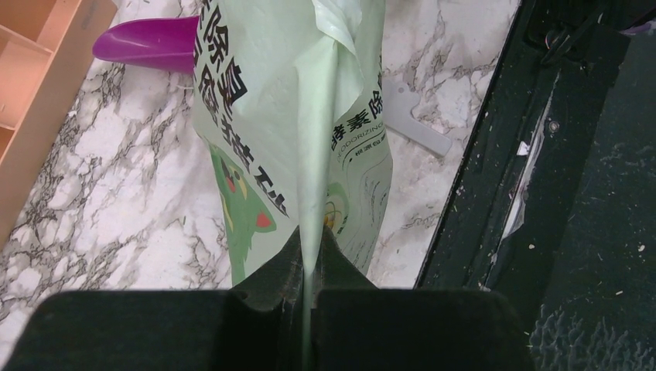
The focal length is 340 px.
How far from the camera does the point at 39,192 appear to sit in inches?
13.29

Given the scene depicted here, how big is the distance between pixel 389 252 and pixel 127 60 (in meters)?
0.31

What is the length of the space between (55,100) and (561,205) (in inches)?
20.96

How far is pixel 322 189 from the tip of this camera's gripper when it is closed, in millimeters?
44

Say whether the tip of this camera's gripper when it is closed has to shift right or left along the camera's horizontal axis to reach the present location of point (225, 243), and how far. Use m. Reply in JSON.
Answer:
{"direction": "left", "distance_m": 0.100}

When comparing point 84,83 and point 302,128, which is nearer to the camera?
point 302,128

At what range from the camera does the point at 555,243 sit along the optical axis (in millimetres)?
353

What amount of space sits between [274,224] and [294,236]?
48 mm

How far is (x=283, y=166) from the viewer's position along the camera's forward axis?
136 mm

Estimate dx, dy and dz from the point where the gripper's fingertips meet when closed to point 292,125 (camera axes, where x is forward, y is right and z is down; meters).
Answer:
(-0.028, -0.007, -0.042)

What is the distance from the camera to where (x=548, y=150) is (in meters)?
0.36

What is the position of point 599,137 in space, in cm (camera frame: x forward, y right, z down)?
(36.9, 29.9, -5.8)

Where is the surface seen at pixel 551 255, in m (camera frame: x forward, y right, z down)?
(0.352, 0.233, 0.070)

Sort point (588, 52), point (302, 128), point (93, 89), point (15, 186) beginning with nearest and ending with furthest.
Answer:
point (302, 128) → point (15, 186) → point (93, 89) → point (588, 52)

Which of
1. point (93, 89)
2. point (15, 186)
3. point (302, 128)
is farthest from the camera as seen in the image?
point (93, 89)

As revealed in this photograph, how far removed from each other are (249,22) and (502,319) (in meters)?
0.13

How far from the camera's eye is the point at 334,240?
0.12m

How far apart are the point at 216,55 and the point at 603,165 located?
0.41 m

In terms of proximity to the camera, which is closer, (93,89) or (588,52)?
(93,89)

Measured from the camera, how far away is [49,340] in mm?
31

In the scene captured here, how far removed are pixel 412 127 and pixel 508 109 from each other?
0.374 ft

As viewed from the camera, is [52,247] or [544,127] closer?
[52,247]

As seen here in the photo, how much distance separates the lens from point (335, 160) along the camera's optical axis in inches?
5.69

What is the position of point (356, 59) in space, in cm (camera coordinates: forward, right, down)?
(11.2, 0.8, -4.3)

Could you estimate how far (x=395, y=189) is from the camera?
355 mm

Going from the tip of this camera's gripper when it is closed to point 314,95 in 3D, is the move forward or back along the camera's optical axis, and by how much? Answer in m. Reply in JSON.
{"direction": "back", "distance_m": 0.041}

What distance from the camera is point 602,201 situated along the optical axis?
361mm
